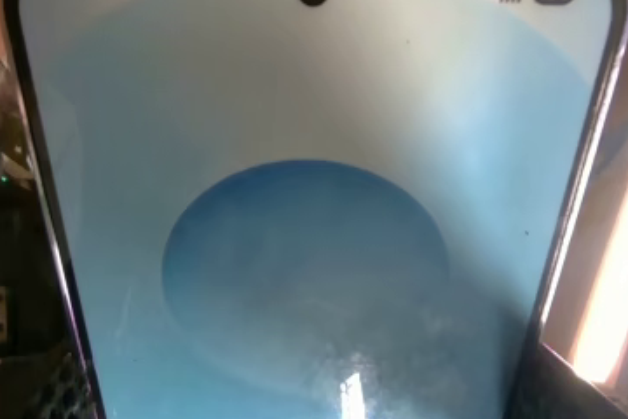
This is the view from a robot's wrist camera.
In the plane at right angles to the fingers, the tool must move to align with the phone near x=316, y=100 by 0.3 centimeters right and 5.0 centimeters up.
